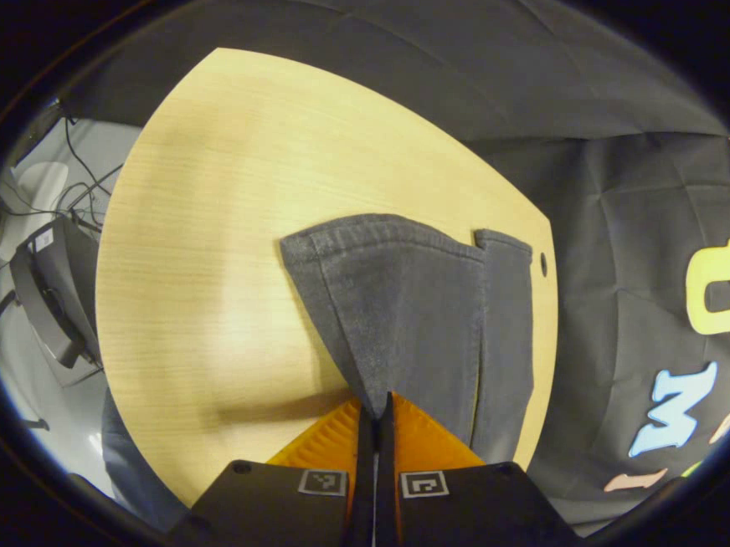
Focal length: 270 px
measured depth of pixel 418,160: 26.5 centimeters
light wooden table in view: yep
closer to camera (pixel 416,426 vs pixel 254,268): pixel 416,426
